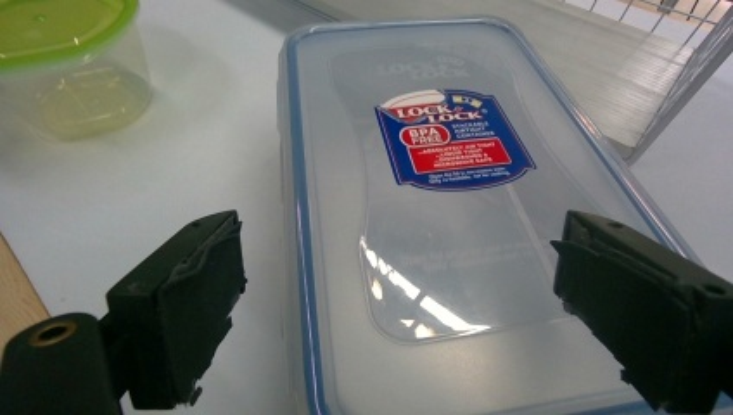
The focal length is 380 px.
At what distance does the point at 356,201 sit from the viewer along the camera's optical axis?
0.415 feet

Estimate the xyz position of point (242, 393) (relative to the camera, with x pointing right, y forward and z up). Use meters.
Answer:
(-0.050, 0.154, -0.076)

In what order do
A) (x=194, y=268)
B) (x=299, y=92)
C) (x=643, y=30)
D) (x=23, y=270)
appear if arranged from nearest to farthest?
(x=194, y=268) → (x=299, y=92) → (x=23, y=270) → (x=643, y=30)

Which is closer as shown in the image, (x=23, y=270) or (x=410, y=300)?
(x=410, y=300)

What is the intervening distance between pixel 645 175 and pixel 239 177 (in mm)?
247

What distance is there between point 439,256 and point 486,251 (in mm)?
15

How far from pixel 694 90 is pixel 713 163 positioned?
0.257 ft

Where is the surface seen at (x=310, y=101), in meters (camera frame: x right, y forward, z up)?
(-0.023, 0.157, 0.045)

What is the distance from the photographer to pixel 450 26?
0.631 feet

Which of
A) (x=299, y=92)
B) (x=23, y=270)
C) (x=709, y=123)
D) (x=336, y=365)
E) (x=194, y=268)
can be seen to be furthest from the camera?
(x=709, y=123)

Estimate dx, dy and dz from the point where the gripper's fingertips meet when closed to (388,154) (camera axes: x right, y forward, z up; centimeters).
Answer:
(-0.1, 2.6, 2.8)

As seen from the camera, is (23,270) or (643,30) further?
(643,30)

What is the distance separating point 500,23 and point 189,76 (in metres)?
0.219

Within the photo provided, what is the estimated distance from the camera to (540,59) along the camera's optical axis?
17.9 cm

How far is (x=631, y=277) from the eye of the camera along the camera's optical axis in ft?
0.222

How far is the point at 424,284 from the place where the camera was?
0.110 meters

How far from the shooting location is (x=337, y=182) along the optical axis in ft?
0.430

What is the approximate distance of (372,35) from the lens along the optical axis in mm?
187

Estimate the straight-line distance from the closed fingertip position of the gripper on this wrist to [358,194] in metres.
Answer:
0.023

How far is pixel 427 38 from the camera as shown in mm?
185

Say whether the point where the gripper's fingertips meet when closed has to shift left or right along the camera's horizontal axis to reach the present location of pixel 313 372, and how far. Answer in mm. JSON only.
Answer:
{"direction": "left", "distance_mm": 22}

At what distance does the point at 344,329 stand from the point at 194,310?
0.141 ft

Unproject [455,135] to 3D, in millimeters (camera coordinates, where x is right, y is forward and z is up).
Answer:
(35, 144, 28)

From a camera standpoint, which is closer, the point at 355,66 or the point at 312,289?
the point at 312,289

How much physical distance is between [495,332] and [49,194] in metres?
0.246

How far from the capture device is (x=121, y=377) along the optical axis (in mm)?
61

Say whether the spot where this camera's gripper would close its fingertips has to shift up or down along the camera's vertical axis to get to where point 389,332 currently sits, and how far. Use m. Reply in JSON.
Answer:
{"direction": "down", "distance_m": 0.025}
